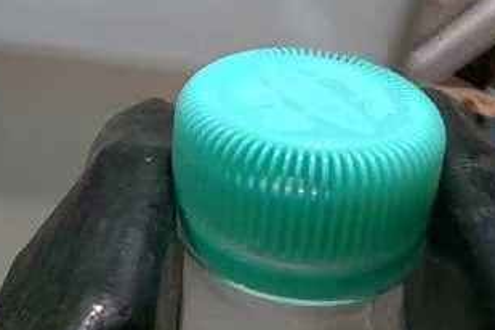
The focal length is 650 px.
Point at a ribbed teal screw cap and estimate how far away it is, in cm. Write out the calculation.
Location: (309, 152)
Edge pixels: (173, 155), (433, 195)
Apparent size = sqrt((433 - 173)**2 + (195 - 155)**2) = 263 px
Actual size ~ 2.8 cm
Distance = focal length * actual size / apparent size = 650 * 2.8 / 263 = 6.9 cm
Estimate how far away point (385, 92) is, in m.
0.077
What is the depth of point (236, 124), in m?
0.067
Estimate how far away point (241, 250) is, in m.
0.067
